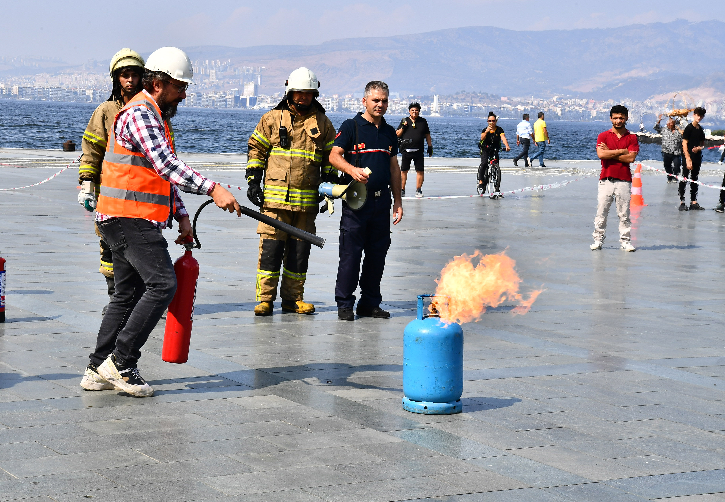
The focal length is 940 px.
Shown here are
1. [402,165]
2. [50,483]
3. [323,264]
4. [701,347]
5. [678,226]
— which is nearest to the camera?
[50,483]

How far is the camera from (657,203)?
21406mm

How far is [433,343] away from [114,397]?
74.8 inches

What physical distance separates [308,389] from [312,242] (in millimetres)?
915

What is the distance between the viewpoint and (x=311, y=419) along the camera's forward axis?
16.8 ft

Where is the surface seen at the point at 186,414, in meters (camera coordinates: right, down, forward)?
(-0.97, 0.90, 5.17)

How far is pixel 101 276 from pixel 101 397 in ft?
14.6

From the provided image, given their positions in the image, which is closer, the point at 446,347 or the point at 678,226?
the point at 446,347

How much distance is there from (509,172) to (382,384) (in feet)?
84.2

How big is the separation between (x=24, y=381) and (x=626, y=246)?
9.63 meters

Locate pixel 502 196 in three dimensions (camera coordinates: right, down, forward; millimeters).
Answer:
(3290, -1284, 22062)

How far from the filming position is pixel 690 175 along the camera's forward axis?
65.0 ft

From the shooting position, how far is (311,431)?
193 inches

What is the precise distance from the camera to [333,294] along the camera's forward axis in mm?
9430

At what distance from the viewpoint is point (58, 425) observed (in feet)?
16.0

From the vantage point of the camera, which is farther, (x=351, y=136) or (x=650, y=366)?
(x=351, y=136)

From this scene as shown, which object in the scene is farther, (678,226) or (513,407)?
(678,226)

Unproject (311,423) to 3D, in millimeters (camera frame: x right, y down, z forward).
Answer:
(-275, 931, 5047)

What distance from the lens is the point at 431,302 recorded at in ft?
18.3

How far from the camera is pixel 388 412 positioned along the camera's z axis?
535 cm

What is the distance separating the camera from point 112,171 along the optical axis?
548 cm

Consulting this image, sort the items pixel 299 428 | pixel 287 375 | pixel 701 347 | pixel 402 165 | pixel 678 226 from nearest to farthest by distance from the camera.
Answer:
pixel 299 428, pixel 287 375, pixel 701 347, pixel 678 226, pixel 402 165

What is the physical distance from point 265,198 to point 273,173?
9.1 inches
